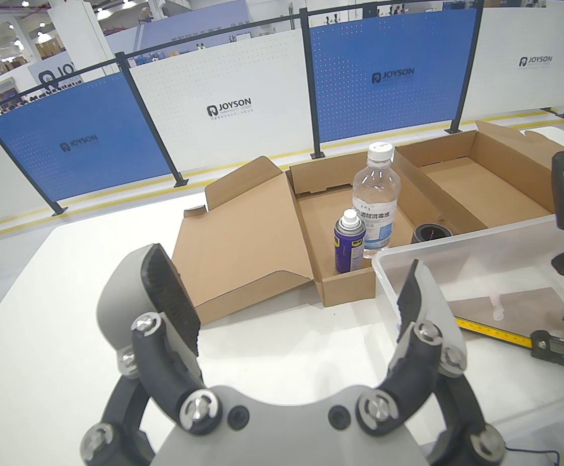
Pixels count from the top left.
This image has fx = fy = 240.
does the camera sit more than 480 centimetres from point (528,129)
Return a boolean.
false
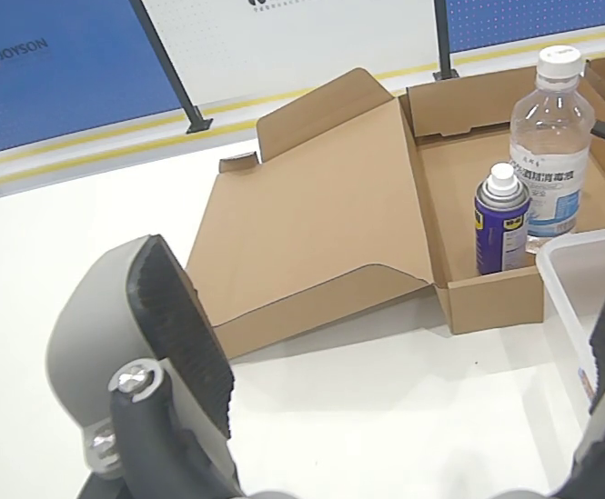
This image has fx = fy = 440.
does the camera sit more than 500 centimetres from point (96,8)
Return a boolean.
false
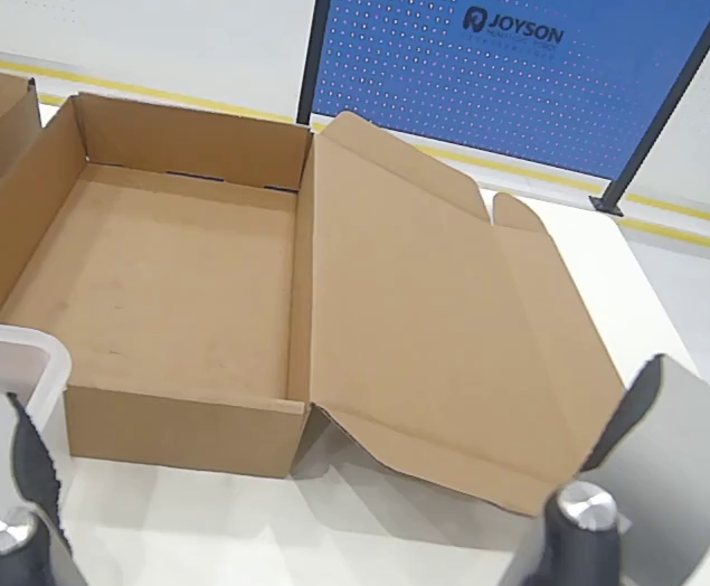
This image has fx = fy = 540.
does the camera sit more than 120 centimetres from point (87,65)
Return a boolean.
true
